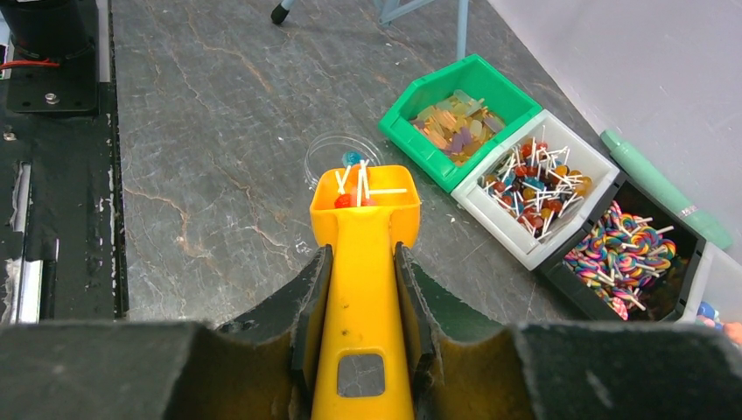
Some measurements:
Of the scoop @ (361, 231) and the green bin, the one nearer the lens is the scoop.
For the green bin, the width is 4.7 inches.
